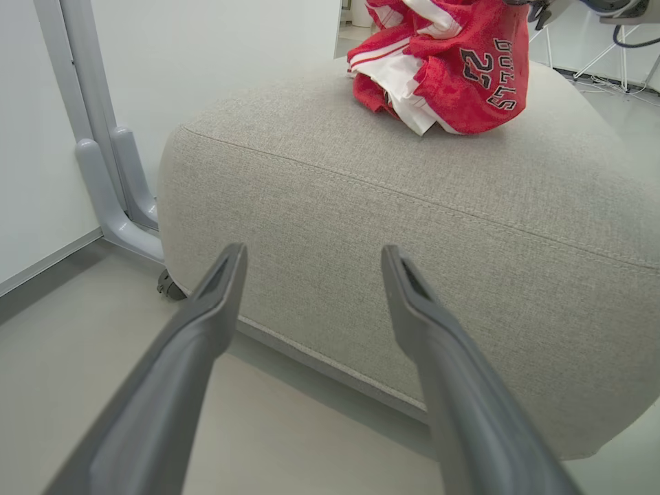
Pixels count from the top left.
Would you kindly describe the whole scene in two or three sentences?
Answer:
A large grey upholstered seat stands on a smooth, light grey floor, with a crumpled red and white garment lying on top. Two open grey gripper fingers reach in from the bottom of the view, and part of another mechanical device shows at the top right. White panels with a grey frame stand on the left.
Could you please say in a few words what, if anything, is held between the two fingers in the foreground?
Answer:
Nothing; the fingers are open.
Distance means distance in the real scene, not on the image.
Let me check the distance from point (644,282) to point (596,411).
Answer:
120 mm
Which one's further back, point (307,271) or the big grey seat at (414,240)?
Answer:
point (307,271)
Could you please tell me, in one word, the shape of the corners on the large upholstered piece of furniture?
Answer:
Rounded
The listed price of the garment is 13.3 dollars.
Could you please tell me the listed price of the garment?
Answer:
The listed price of the garment is 13.3 dollars.
